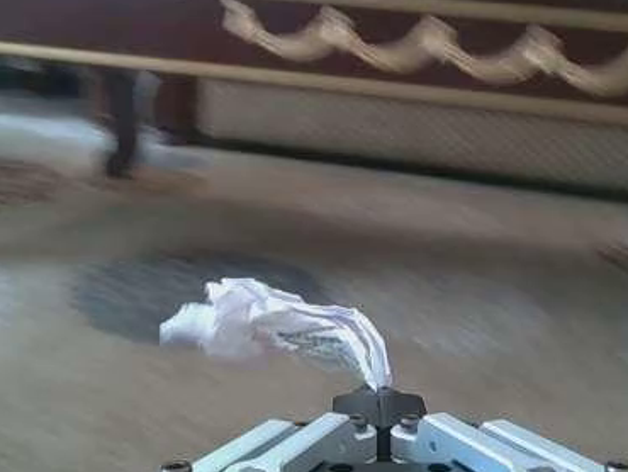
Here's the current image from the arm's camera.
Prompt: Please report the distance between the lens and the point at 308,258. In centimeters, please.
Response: 115.4 centimeters or so.

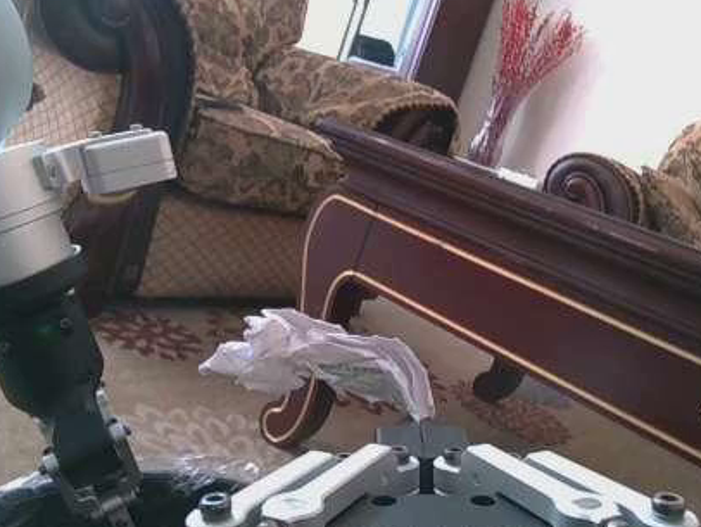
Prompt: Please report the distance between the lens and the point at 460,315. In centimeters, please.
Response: 87.1 centimeters or so.

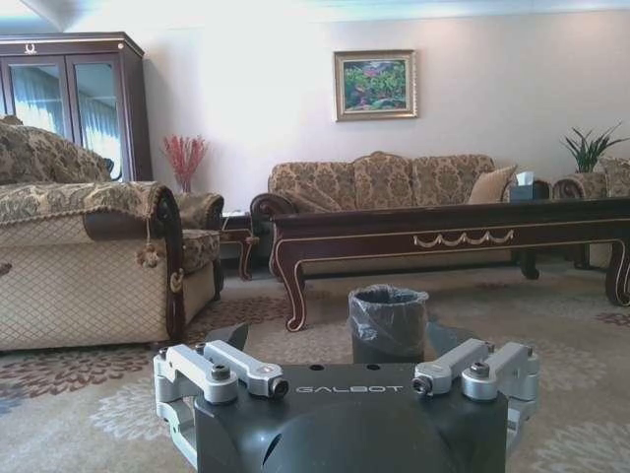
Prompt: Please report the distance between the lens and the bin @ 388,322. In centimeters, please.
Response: 106.0 centimeters or so.

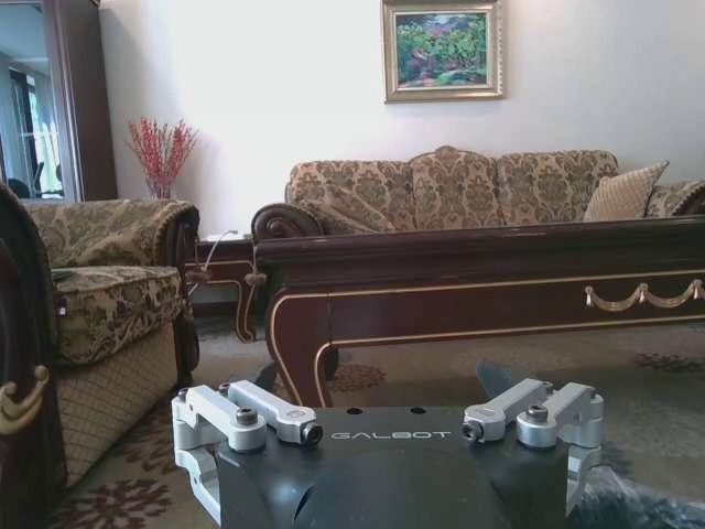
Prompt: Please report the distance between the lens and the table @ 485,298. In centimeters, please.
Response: 81.8 centimeters or so.

